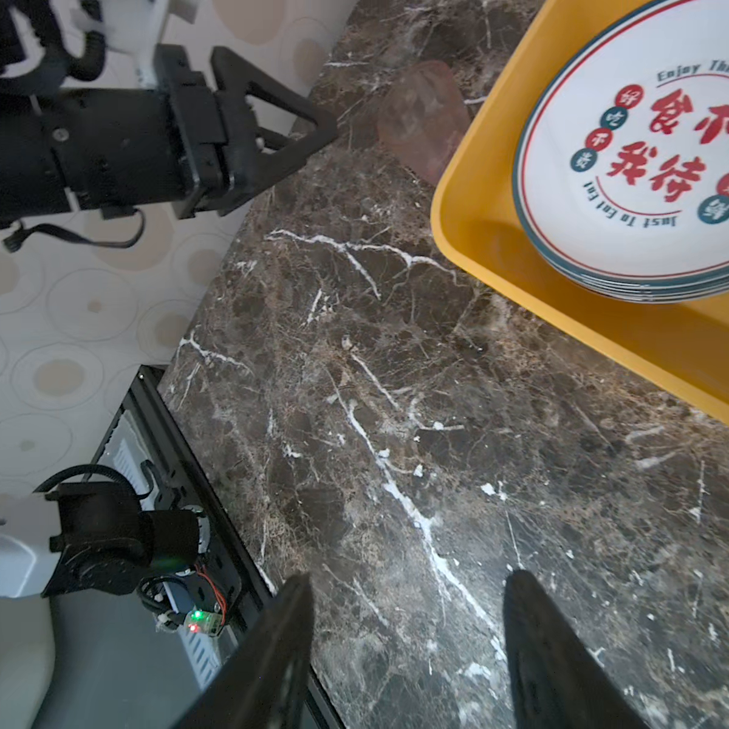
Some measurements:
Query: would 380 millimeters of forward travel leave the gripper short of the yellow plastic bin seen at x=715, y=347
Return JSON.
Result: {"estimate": false}
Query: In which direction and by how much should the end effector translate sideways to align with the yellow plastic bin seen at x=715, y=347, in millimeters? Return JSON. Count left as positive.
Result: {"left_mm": -191}
